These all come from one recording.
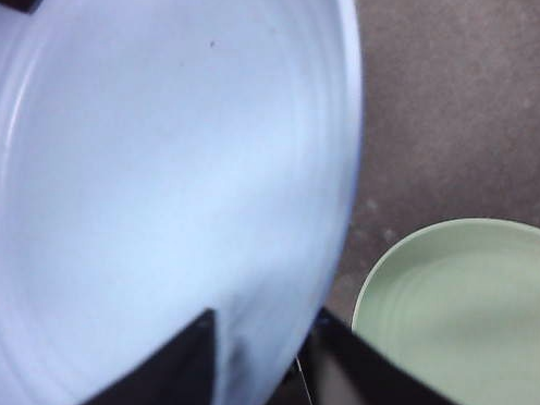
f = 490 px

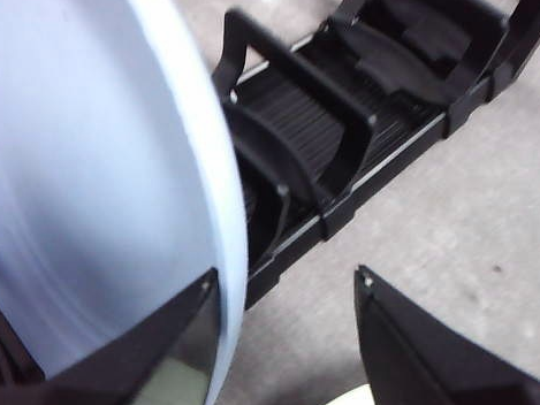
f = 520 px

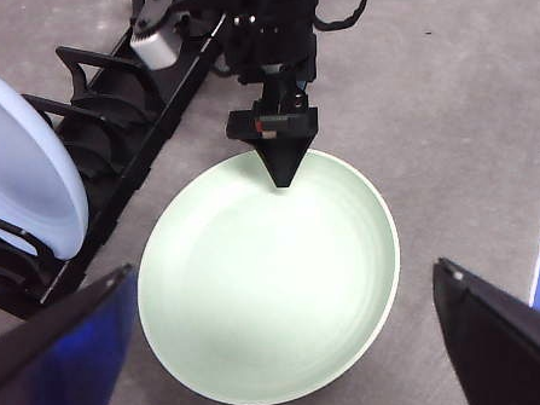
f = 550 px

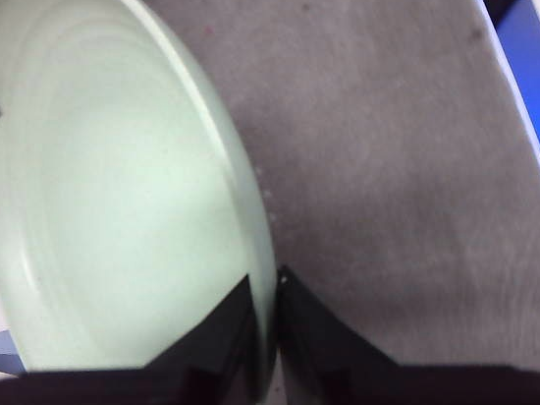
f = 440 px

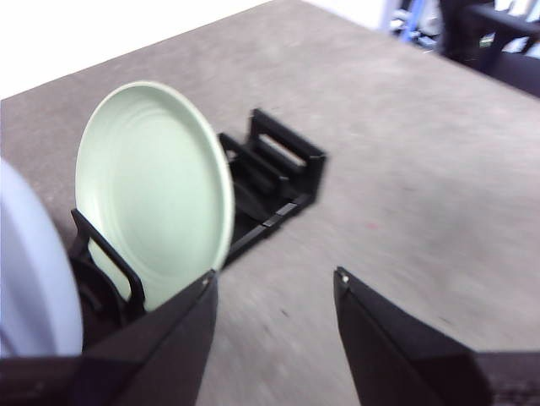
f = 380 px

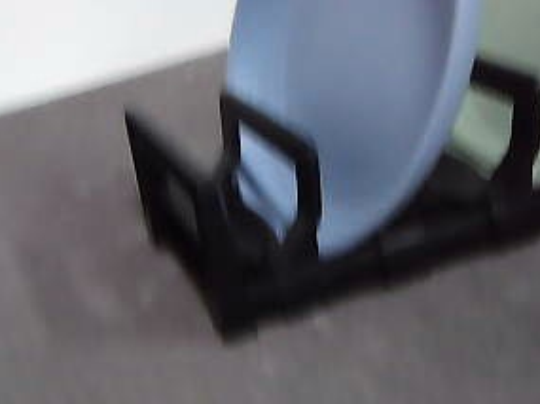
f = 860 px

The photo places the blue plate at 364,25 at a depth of 417 millimetres.
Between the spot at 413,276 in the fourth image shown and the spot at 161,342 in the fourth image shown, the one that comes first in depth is the spot at 161,342 in the fourth image shown.
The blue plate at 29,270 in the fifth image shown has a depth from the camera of 209 millimetres.
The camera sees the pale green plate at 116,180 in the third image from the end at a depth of 175 millimetres.
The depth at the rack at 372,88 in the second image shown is 346 millimetres.
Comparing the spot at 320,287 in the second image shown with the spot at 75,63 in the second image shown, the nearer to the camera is the spot at 75,63 in the second image shown.
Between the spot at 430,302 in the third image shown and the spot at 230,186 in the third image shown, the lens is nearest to the spot at 430,302 in the third image shown.
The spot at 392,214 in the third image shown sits 426 millimetres from the camera.
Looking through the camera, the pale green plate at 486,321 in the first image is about 311 millimetres away.
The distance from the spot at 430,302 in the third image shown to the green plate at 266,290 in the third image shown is 121 millimetres.
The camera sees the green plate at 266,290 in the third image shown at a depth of 425 millimetres.
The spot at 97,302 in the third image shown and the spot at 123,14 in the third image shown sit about 597 millimetres from each other.
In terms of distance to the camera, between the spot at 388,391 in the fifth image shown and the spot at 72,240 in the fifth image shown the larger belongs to the spot at 72,240 in the fifth image shown.
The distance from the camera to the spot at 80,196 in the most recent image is 535 millimetres.
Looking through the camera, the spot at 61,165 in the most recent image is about 585 millimetres away.
